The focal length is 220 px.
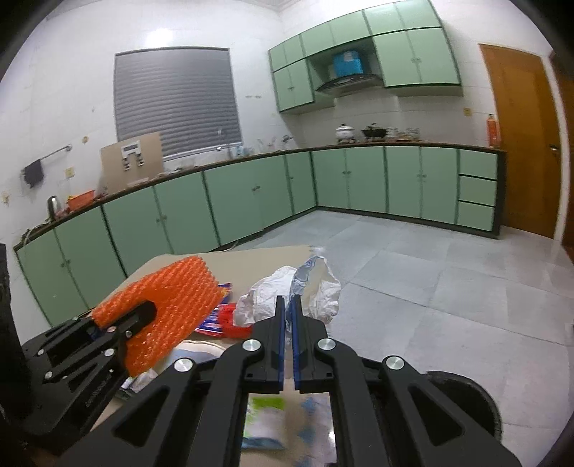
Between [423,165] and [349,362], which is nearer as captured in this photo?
[349,362]

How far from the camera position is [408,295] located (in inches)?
41.52

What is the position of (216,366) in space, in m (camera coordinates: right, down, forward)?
(-0.025, 0.043, 0.066)

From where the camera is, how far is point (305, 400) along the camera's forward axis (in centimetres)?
19.6

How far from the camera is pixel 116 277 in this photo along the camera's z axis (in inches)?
52.78

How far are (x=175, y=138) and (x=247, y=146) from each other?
0.93 m

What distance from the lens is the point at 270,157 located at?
2.14 metres

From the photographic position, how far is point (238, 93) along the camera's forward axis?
224.6 centimetres

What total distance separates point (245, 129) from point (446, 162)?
2275 millimetres

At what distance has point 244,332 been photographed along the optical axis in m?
0.29

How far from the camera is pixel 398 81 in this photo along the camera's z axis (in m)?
1.50

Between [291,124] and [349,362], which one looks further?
[291,124]

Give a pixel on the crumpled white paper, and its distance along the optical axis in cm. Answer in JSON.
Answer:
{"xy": [258, 305], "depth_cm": 13.8}

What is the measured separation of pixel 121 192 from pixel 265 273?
59.40 inches

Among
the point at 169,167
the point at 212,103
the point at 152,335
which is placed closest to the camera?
the point at 152,335

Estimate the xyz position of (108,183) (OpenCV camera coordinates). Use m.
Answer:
(-1.494, -0.514, 1.324)

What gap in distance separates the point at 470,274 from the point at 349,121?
2367mm

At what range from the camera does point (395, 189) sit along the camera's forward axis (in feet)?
6.43
